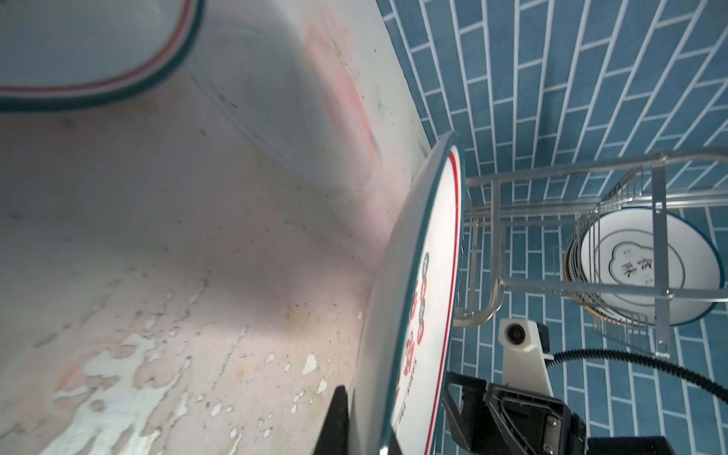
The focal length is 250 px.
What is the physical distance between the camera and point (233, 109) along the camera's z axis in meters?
0.177

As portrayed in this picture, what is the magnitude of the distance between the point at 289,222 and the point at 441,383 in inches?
6.82

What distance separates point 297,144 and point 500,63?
418mm

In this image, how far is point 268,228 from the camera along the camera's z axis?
20.4cm

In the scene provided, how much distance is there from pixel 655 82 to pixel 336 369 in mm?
657

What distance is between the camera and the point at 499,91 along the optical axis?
482 mm

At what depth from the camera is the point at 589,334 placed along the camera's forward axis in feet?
2.128

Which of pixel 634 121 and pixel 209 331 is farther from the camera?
pixel 634 121

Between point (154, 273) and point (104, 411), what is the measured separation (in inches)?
2.53

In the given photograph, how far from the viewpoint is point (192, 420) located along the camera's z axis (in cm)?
15.7

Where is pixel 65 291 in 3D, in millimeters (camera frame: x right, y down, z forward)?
(-128, 19, 111)

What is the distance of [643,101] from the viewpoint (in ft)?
1.491

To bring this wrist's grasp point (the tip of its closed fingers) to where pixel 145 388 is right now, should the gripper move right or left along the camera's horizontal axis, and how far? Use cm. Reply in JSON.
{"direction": "left", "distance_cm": 11.3}

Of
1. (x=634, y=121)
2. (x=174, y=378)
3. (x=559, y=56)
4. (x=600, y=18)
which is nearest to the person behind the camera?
(x=174, y=378)

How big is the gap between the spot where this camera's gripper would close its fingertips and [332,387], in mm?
211

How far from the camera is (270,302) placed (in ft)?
0.678

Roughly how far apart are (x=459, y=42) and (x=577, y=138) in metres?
0.351

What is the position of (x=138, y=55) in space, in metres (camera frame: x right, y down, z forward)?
(-0.112, -0.092, 0.132)

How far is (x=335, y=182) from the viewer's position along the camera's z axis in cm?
27.8

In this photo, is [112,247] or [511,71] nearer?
[112,247]

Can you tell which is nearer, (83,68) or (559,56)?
(83,68)

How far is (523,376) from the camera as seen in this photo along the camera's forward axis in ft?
0.803

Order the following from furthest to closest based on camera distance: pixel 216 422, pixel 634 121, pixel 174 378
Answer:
1. pixel 634 121
2. pixel 216 422
3. pixel 174 378

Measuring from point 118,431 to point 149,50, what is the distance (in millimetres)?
185

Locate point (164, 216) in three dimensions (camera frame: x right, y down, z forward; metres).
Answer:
(-0.107, -0.014, 0.143)

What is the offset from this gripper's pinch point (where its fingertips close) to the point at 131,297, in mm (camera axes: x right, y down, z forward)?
(-116, -25, 36)

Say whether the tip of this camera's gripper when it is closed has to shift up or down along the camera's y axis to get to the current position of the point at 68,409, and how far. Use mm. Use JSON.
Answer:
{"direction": "down", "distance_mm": 18}
